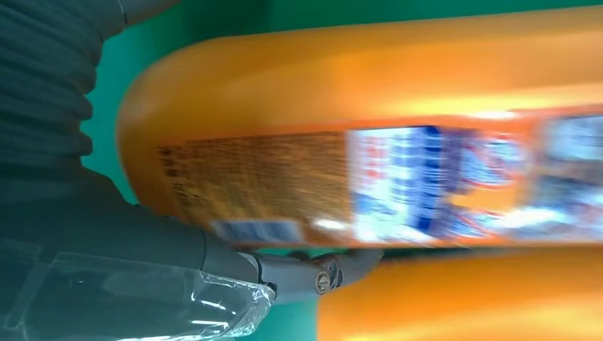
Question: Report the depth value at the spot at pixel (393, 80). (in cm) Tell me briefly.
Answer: 7.6 cm from the camera.

